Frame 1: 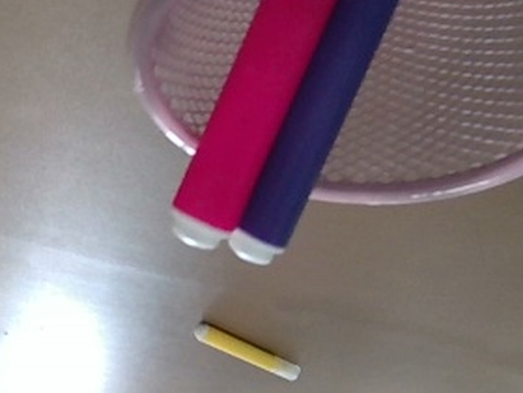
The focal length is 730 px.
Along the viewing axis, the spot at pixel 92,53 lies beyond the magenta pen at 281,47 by 5.3 inches.
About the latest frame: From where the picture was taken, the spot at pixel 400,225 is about 15.9 inches away.
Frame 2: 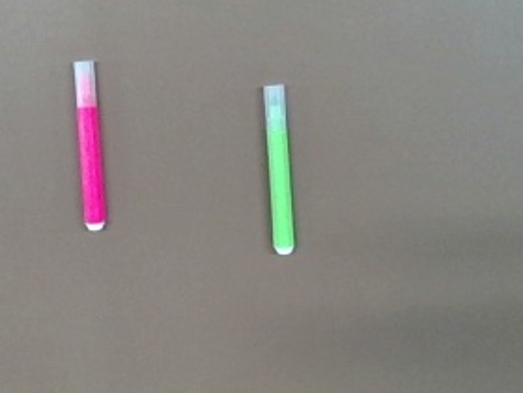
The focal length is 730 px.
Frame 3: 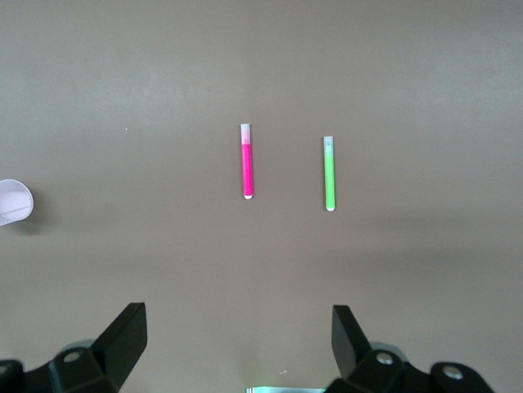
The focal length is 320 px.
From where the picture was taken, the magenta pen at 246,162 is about 22.5 inches away.
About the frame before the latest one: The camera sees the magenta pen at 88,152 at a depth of 22.0 inches.
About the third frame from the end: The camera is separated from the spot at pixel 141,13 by 5.8 inches.
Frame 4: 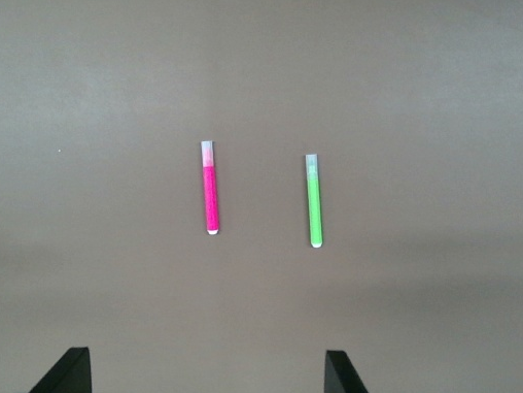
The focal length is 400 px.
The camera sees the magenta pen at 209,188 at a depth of 22.6 inches.
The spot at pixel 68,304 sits 23.4 inches from the camera.
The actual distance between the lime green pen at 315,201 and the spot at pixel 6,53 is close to 19.3 inches.
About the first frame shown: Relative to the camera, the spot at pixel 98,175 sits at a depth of 15.7 inches.
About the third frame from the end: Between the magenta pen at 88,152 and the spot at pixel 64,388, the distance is 7.9 inches.
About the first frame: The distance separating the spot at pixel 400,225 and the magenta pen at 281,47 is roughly 10.0 inches.
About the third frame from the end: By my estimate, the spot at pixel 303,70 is 22.4 inches from the camera.
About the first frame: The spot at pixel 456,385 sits 26.1 inches from the camera.
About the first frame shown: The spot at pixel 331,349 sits 24.7 inches from the camera.
